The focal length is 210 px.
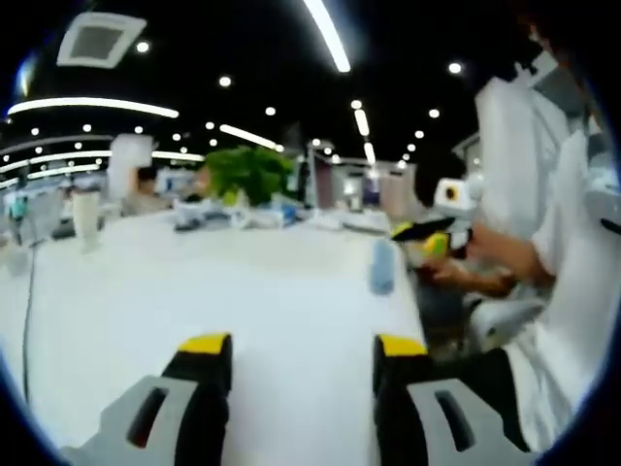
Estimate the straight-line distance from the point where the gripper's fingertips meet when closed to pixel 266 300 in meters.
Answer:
0.09

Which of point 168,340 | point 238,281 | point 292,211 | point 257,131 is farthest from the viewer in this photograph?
point 257,131

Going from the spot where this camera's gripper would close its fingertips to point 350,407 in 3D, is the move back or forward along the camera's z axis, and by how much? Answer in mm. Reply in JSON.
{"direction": "back", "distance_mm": 36}

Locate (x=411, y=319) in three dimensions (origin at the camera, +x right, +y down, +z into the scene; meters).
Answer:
(0.102, 0.078, 0.176)

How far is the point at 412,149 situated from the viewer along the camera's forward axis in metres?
4.72

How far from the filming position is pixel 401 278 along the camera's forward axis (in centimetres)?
28.1

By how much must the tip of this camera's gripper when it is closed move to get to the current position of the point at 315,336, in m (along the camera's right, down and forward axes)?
(0.008, 0.027, 0.031)

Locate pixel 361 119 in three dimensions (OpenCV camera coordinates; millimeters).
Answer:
(1192, -2749, 4013)

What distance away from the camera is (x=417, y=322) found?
0.559 ft

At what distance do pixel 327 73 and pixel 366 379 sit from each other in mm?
3651

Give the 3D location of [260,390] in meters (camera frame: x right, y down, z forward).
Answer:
(-0.029, 0.089, 0.097)

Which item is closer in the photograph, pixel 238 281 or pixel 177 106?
pixel 238 281

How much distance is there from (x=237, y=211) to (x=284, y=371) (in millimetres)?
535

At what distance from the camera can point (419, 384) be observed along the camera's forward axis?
2.22 inches

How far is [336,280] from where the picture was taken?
26.8 centimetres

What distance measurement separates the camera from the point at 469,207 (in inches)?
10.37

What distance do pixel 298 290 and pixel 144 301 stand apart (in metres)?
0.18

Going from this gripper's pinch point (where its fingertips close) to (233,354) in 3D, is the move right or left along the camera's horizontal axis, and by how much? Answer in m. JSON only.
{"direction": "left", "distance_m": 0.052}

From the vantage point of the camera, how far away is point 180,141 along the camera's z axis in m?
4.35

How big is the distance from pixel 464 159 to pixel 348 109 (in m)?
3.01

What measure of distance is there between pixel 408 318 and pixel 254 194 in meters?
0.55

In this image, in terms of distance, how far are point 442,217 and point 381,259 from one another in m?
0.19

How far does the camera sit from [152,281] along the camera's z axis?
211 millimetres

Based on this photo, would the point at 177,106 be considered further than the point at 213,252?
Yes

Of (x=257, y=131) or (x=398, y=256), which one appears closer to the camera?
(x=398, y=256)

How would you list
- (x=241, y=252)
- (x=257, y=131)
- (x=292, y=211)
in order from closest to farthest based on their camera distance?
(x=241, y=252), (x=292, y=211), (x=257, y=131)

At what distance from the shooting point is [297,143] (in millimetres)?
1945
